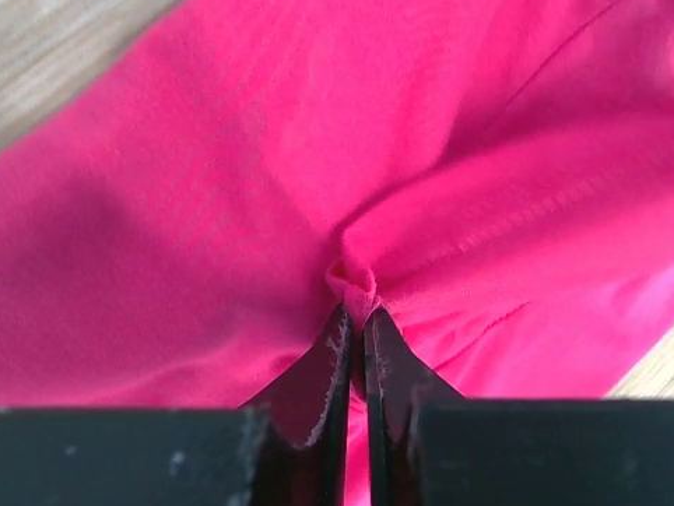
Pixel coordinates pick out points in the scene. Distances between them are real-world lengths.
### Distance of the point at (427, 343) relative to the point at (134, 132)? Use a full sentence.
Going straight from the point at (134, 132) to the point at (427, 343) covers 104 millimetres.

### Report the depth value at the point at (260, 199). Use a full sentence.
Measured from the camera, the point at (260, 199) is 136 millimetres away.

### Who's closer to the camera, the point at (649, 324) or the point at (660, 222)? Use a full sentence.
Between the point at (649, 324) and the point at (660, 222), the lens is nearest to the point at (660, 222).

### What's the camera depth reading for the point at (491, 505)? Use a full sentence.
In camera coordinates, the point at (491, 505) has a depth of 30 millimetres.

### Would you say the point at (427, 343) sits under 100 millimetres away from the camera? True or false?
False.

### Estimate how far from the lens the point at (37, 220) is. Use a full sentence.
The point at (37, 220) appears at a camera distance of 118 millimetres.

